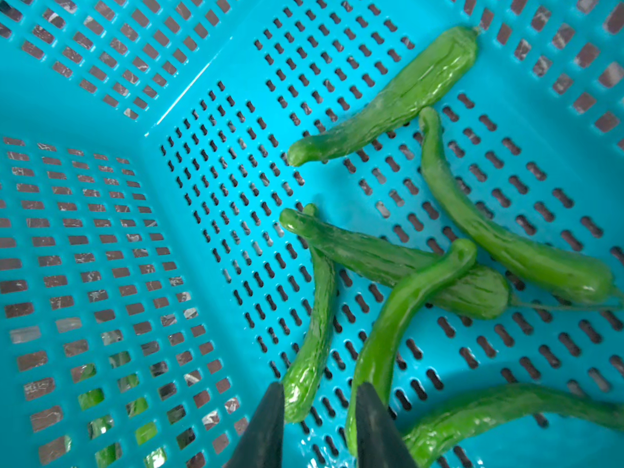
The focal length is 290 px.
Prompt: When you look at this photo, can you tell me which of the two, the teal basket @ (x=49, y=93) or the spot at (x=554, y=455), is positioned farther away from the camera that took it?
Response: The teal basket @ (x=49, y=93)

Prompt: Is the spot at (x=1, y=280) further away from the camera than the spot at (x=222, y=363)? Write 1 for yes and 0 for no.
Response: 0

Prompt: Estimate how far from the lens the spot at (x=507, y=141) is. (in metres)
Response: 0.138 metres

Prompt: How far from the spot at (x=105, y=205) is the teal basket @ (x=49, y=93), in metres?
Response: 0.073 metres

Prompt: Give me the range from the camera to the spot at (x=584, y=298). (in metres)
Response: 0.102 metres

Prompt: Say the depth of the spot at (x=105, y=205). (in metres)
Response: 0.175 metres

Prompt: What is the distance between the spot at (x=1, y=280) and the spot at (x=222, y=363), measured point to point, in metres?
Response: 0.102 metres

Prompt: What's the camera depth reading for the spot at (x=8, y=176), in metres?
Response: 0.145 metres

